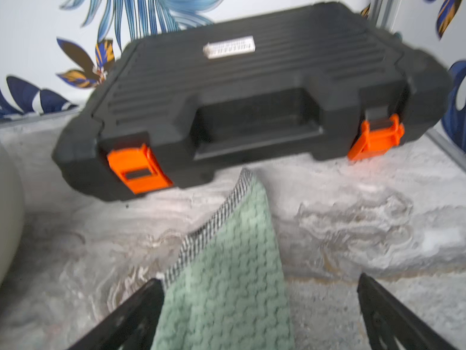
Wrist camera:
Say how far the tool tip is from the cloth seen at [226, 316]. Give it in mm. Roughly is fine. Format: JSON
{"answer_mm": 61}
